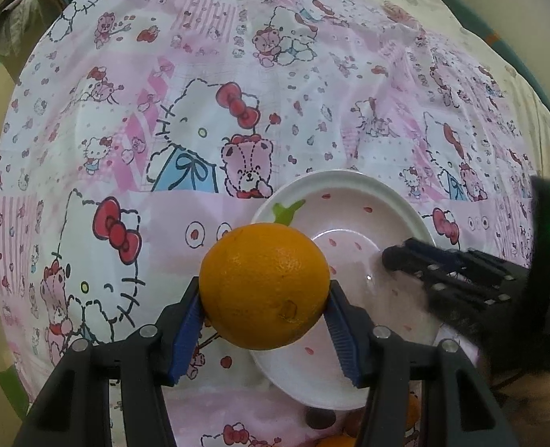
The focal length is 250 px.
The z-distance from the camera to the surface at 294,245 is 9.9 cm.
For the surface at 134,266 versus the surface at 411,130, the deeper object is the surface at 411,130.
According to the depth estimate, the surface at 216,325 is 9.5 cm from the camera.
